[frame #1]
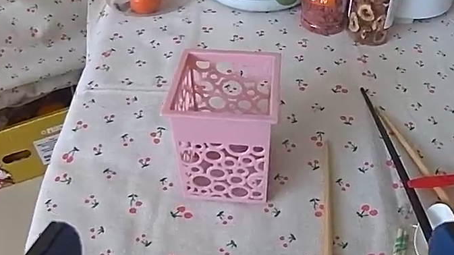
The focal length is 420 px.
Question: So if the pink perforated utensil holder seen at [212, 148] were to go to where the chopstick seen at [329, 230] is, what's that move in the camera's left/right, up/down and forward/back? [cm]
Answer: 8.7 cm to the right, 6.7 cm down and 1.8 cm forward

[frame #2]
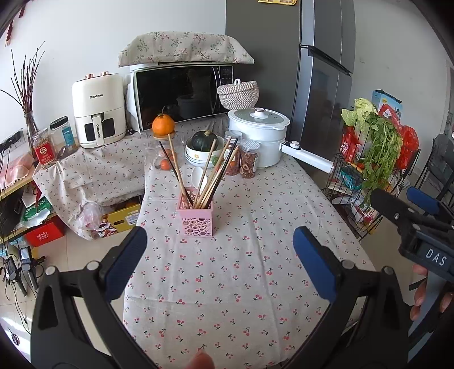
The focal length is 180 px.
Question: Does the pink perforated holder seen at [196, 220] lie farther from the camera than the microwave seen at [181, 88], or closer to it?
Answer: Closer

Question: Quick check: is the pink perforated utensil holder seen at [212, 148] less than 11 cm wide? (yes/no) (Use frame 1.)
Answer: Yes

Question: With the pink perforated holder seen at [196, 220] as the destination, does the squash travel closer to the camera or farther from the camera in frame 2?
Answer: Closer

